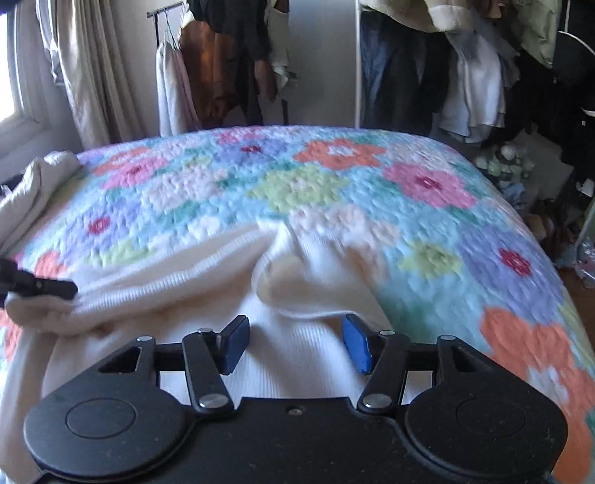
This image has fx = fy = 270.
Weighing pixel x=252, y=204 against pixel x=352, y=63 for camera distance, the nearer is pixel x=252, y=204.
Weighing pixel x=336, y=151 against pixel x=415, y=113 for camera distance, the nearer is pixel x=336, y=151.
Weighing pixel x=427, y=179 against pixel x=228, y=48 for camera distance, the nearer is pixel x=427, y=179.
Measured in 3D, the distance from pixel x=336, y=151 to pixel x=352, y=63 is 30.2 inches.
Pixel x=489, y=115 has a depth from the camera of 28.6 inches.
